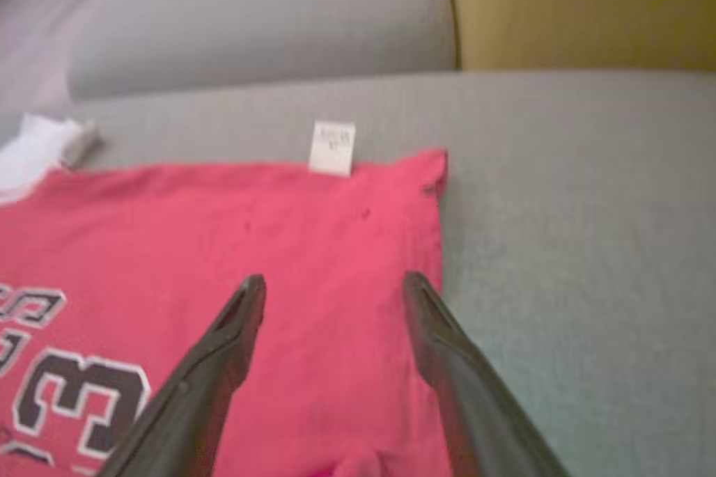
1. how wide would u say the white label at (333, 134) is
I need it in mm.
25 millimetres
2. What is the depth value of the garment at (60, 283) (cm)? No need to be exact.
21 centimetres
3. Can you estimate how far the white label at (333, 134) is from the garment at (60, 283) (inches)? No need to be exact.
8 inches
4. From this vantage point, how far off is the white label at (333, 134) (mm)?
213 millimetres
